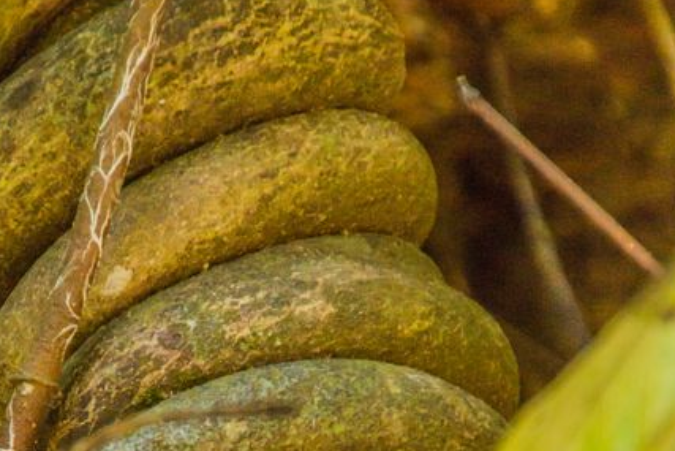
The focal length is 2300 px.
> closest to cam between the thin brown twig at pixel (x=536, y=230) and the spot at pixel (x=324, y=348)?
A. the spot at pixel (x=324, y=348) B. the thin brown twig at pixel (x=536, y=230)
A
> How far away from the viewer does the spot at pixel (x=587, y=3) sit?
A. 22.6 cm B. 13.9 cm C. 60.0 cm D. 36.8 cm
C
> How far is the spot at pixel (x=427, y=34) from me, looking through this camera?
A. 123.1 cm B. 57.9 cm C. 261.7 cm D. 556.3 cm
B
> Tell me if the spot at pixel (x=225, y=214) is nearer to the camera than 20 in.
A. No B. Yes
B
